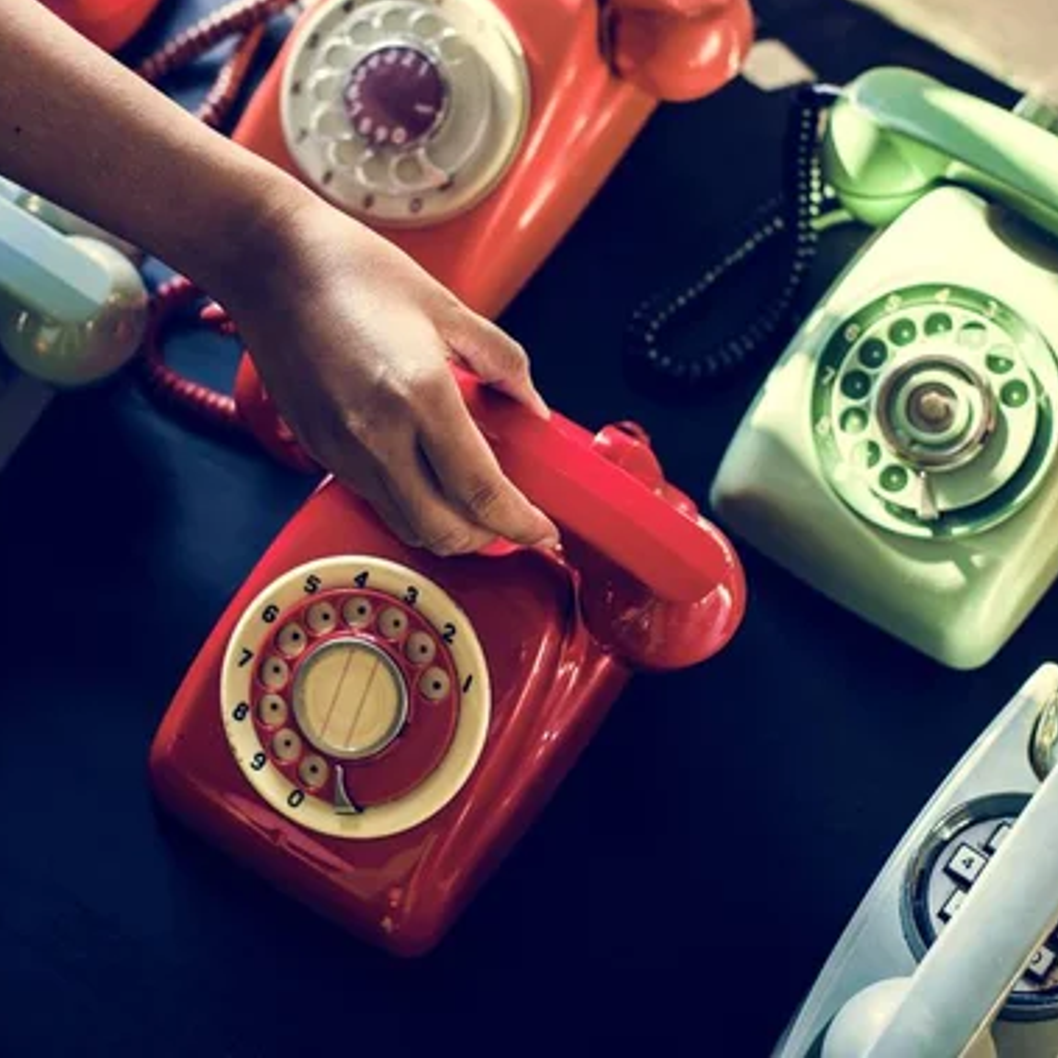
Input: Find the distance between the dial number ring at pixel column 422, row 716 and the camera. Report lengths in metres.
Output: About 0.925 m from the camera.
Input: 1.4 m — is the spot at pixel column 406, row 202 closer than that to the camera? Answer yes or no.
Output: yes
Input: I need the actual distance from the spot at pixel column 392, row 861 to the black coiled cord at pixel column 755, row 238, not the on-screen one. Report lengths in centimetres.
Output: Close to 30.0 cm.
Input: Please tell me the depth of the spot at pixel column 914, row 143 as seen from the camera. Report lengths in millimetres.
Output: Looks like 961 mm.
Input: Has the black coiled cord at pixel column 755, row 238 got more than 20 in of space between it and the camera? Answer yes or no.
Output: yes
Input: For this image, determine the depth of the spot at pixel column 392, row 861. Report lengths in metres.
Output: About 0.917 m from the camera.
